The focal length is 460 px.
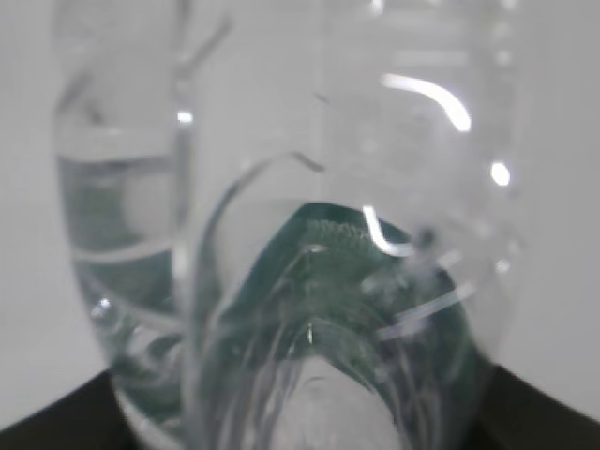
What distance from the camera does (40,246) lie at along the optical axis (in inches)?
11.53

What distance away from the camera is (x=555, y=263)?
1.034 ft

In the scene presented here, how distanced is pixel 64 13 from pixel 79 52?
0.079ft

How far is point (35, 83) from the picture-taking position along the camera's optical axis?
10.85 inches

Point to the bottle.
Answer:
[309,235]

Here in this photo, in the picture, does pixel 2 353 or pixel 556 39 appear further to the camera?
pixel 556 39

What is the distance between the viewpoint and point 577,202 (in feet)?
1.056

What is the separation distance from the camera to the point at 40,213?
29.0 cm

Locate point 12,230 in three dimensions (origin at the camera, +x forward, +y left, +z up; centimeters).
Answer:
(27.0, 16.8, -1.3)

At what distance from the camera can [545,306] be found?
0.309 metres

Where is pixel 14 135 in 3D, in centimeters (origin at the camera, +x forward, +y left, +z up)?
(26.4, 16.4, 4.1)

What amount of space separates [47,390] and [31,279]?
81mm

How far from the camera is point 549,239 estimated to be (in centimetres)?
31.9

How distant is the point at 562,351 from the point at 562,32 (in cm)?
23.3

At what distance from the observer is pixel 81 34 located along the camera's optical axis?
30.7 centimetres

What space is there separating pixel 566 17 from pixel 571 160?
0.374ft
